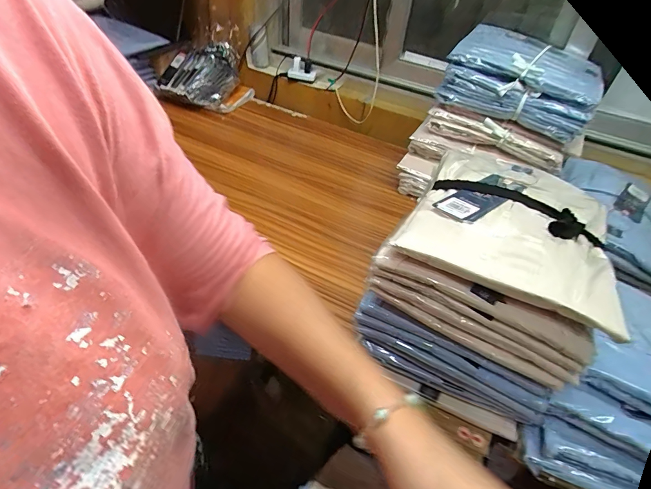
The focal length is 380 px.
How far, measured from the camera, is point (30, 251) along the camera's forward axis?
5.93 inches

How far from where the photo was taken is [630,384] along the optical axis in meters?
0.375

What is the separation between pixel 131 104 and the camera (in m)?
0.201

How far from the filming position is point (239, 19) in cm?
97.0

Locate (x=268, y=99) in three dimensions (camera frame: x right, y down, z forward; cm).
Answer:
(-16.2, -41.3, 106.7)

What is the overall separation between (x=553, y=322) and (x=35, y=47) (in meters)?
0.402

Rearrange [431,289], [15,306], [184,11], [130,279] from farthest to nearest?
[184,11] → [431,289] → [130,279] → [15,306]

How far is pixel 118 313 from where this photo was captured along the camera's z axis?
0.599 feet

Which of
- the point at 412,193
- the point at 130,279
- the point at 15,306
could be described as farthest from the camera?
the point at 412,193

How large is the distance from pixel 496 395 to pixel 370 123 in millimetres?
719

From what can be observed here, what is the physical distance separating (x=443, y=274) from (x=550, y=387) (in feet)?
0.492

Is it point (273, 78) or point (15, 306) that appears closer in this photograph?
point (15, 306)

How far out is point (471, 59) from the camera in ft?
2.261

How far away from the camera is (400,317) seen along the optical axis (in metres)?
0.420

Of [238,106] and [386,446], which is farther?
[238,106]

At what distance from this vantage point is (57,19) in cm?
16.1

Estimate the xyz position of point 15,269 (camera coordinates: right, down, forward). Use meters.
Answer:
(-0.121, 0.010, 0.146)

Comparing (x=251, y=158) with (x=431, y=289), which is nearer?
(x=431, y=289)

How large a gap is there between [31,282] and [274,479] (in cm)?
128.5

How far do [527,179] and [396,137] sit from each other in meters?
0.491

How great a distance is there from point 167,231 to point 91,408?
111 mm

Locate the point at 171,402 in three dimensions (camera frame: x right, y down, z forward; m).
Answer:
(-0.086, 0.089, 0.211)

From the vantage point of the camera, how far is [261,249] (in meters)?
0.333
